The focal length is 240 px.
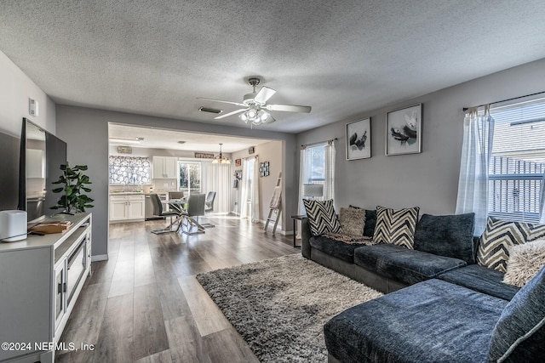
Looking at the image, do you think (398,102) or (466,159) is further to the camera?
(398,102)

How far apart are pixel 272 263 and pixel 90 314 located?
83.8 inches

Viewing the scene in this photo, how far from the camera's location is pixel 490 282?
76.5 inches

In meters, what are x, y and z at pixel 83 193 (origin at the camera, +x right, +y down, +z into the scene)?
(-2.95, 0.19, 3.82)

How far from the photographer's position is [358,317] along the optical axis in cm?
144

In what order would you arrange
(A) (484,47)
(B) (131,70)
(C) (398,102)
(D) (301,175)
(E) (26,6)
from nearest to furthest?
(E) (26,6) < (A) (484,47) < (B) (131,70) < (C) (398,102) < (D) (301,175)

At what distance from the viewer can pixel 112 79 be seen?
2729 mm

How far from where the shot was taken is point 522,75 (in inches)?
95.3

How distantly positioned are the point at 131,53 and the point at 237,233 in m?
4.33

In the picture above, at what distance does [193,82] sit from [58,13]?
1.28 metres

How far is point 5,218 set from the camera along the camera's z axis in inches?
65.2

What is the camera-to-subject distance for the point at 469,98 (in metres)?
2.81

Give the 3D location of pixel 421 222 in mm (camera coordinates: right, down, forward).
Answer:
(1793, 490, 2930)

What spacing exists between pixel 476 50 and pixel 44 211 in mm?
4367

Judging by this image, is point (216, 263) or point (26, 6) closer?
point (26, 6)

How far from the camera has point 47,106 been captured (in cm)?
323

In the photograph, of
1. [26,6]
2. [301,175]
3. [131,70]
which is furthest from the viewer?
[301,175]

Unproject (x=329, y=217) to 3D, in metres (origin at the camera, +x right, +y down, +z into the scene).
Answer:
(0.90, 0.57, 3.89)

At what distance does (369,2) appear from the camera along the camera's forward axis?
1.57 meters

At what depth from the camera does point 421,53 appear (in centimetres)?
220

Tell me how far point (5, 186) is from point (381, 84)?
3.76m

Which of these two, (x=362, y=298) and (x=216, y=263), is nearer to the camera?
(x=362, y=298)

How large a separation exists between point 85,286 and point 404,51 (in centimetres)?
413
